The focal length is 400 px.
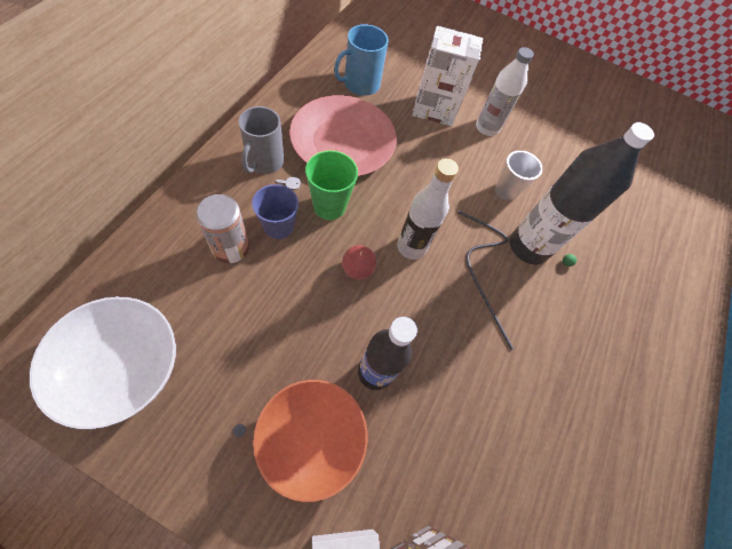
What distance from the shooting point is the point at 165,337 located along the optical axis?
2.073 feet

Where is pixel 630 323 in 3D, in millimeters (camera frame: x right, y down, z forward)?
(506, 93, 771)

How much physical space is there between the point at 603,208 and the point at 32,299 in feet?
3.478

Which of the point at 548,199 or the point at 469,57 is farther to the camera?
the point at 469,57

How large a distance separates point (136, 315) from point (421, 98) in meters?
0.711

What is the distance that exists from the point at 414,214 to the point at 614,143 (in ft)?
0.982

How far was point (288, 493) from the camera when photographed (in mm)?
543

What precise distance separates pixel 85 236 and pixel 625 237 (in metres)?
1.139

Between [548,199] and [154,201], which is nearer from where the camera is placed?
[548,199]

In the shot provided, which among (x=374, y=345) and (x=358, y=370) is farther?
(x=358, y=370)

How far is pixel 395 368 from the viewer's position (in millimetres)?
531

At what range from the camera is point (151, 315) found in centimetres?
63.4

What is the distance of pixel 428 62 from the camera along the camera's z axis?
813 millimetres

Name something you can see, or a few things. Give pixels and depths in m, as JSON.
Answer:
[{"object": "bottle", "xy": [427, 212], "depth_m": 0.641}, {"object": "can", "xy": [223, 228], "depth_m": 0.620}, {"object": "mug", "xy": [363, 61], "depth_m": 0.868}]

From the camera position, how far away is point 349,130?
889 millimetres

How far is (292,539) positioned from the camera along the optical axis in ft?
1.832

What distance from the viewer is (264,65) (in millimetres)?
1117

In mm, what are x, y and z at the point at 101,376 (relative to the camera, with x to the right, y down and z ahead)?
(-403, 156, 614)
